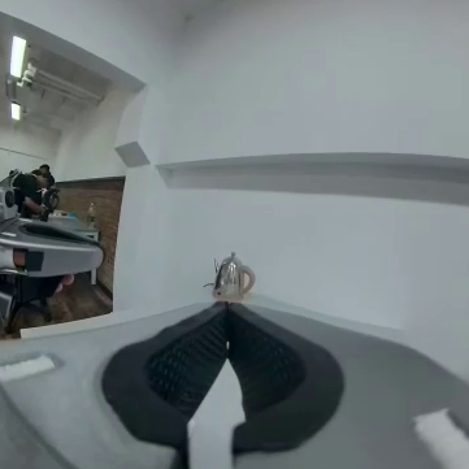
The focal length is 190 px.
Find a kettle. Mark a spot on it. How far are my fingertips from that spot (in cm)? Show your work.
Where the fingertips would meet: pixel (215, 300), depth ~ 10.7 cm
Kettle: pixel (230, 274), depth ~ 87.7 cm
Forward = object depth - fingertip depth = 87.7 - 10.7 = 77.0 cm
Right of the fingertips ~ 2.2 cm
Down from the fingertips ~ 25.6 cm
Distance = sqrt(forward**2 + right**2 + down**2) = sqrt(77.0**2 + 2.2**2 + 25.6**2) = 81.2 cm
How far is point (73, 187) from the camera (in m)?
2.95
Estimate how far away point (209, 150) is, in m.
1.00
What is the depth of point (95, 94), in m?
2.35
